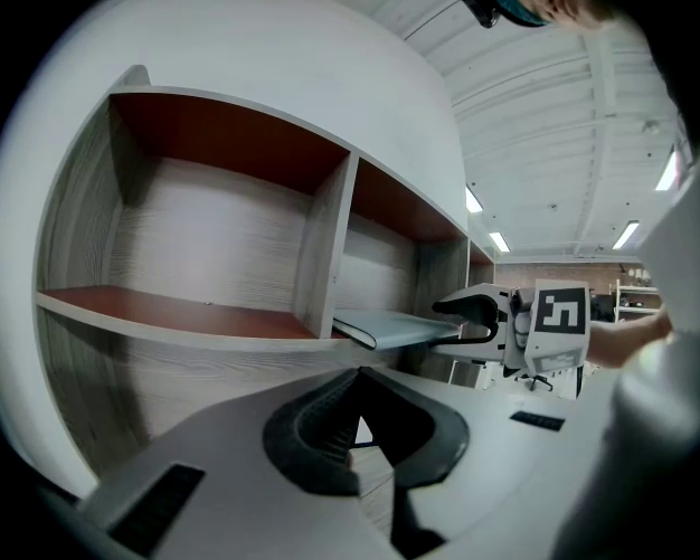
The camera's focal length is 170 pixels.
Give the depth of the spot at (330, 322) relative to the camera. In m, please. 0.157 meters from the camera.
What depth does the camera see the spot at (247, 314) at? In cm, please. The camera is 19.3 centimeters from the spot at (247, 314).
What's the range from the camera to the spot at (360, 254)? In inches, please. The depth is 13.1 inches.
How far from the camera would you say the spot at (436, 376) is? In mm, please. 328 millimeters or so.
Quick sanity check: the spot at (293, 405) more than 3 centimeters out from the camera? yes
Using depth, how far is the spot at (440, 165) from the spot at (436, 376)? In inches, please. I get 26.5 inches.
